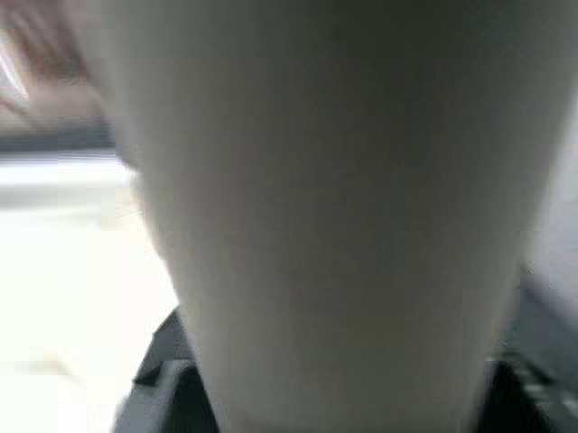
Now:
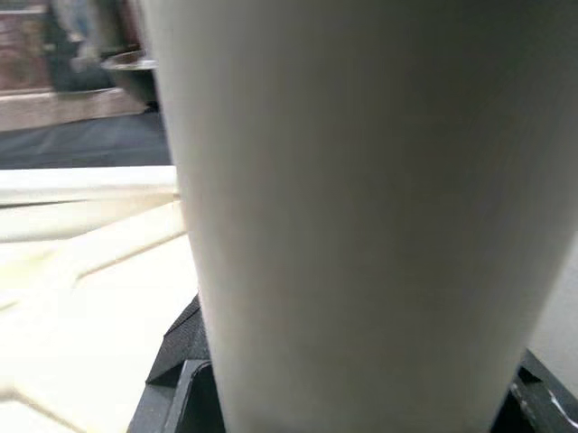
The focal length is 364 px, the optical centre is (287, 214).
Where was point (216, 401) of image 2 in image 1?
on the gripper
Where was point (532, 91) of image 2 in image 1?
out of view
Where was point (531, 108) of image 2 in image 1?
out of view
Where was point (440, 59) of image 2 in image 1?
out of view
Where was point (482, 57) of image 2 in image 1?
out of view
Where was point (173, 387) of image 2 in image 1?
on the gripper
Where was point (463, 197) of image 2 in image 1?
out of view
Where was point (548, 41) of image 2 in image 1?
out of view
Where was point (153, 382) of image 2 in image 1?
on the gripper
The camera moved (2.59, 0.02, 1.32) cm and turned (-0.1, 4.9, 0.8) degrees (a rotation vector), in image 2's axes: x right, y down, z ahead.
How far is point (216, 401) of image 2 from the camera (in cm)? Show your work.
In image 1: it moves with the camera, so can't triangulate
Depth by eye ≈ 6.5 cm
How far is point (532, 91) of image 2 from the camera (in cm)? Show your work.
In image 1: out of view, so can't triangulate
Depth by eye ≈ 3.7 cm
